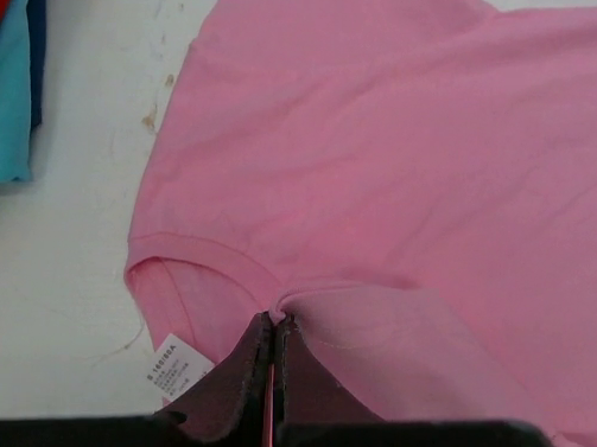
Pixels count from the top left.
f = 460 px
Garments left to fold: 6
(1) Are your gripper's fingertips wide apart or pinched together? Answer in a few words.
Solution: Pinched together
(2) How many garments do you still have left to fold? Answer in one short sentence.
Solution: I have 6 garments left to fold.
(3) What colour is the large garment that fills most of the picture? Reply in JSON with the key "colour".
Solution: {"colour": "pink"}
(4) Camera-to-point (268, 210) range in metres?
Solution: The camera is 0.283 m from point (268, 210).
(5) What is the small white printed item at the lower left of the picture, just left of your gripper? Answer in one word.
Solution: Label
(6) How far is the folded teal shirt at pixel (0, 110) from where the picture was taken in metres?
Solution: Its depth is about 0.267 m.
